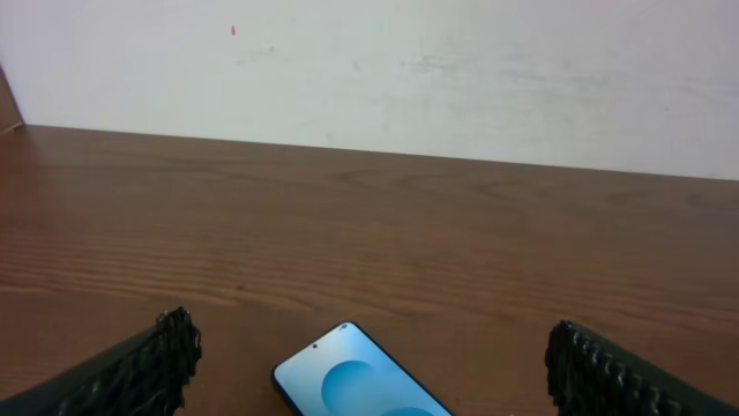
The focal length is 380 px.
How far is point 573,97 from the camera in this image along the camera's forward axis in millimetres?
576

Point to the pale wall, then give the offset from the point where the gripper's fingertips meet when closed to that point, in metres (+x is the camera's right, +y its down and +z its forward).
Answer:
(463, 69), offset (0.135, -0.238, 0.459)

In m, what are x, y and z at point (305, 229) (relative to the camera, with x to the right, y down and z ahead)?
(-0.075, 0.024, 0.418)

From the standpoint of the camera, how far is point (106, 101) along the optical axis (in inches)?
22.71

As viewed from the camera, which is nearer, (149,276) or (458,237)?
(149,276)

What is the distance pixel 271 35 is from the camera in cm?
52.9

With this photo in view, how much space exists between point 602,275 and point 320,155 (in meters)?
0.41

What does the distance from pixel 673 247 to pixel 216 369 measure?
0.51 meters

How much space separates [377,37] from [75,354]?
1.601 feet

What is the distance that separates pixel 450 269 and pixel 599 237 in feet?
0.70

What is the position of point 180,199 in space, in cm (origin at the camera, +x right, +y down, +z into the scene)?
(-23.1, -1.1, 44.9)

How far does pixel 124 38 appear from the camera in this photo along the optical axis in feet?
1.74

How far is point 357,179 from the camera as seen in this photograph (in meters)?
0.53

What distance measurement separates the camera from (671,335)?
1.070 feet

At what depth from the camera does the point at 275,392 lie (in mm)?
254

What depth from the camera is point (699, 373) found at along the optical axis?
0.968 feet

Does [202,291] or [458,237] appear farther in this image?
[458,237]

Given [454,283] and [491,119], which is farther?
[491,119]
